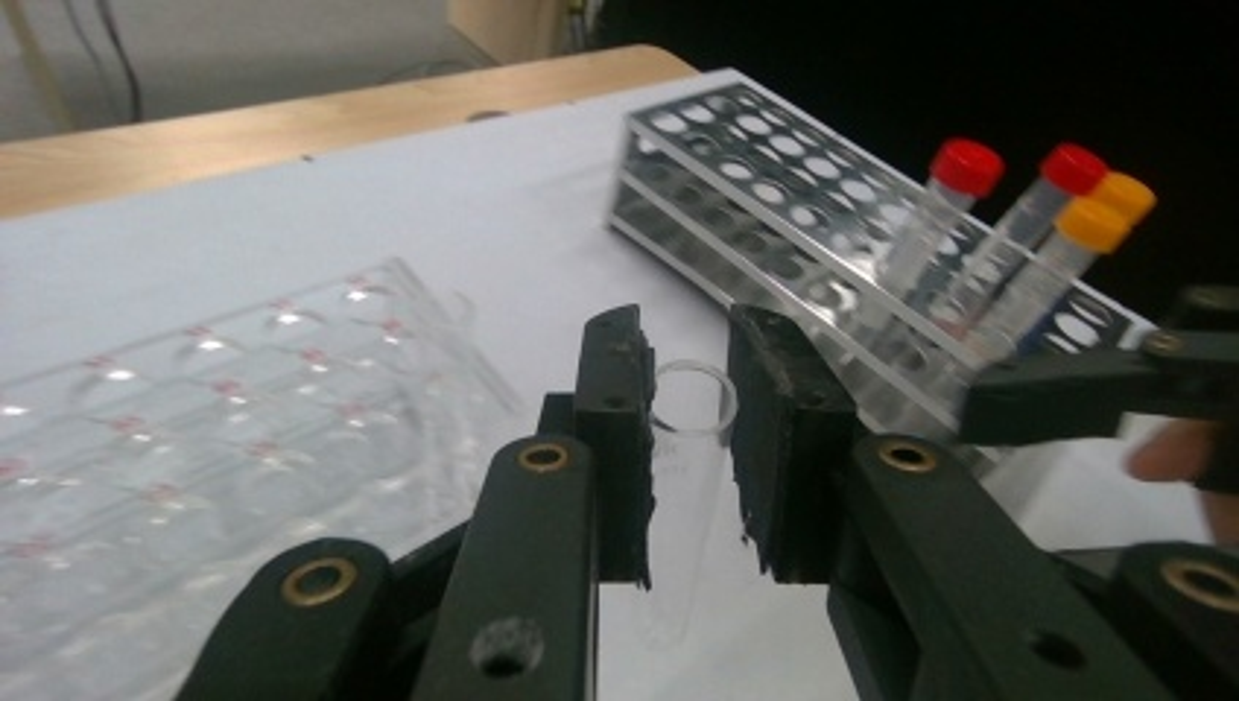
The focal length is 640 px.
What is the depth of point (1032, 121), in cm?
85.4
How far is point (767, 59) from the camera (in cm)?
116.6
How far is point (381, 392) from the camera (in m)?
0.18
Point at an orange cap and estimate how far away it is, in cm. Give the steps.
Location: (1091, 223)
Opposite edges: (1067, 205), (1119, 244)
Size in the image = √((1119 - 1067)² + (244 - 205)²) = 65 px
Actual size ≈ 2.3 cm
Depth = focal length × actual size / size in the image = 640 × 2.3 / 65 = 22.6 cm
